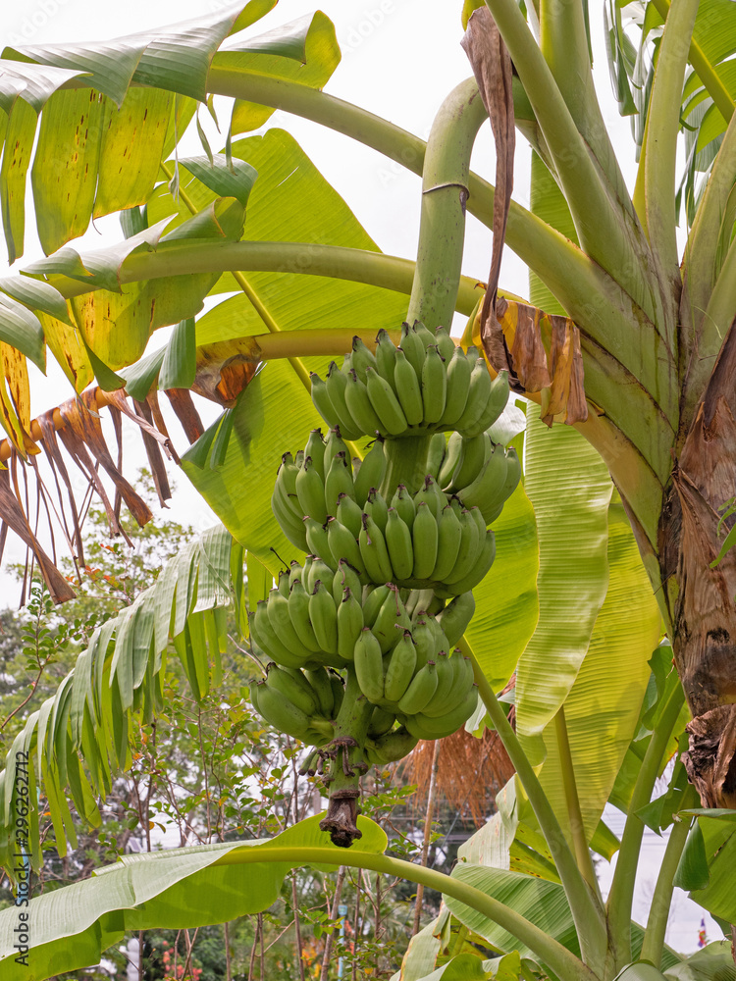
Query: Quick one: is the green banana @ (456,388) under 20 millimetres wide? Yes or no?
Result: No.
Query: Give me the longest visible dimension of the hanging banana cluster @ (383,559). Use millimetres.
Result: 757 millimetres end to end.
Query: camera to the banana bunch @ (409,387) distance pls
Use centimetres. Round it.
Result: Close to 173 centimetres.
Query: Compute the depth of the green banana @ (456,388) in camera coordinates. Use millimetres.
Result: I'd estimate 1756 millimetres.
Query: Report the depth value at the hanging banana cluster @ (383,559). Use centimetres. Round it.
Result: About 166 centimetres.
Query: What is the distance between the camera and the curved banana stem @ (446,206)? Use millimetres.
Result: Roughly 1780 millimetres.
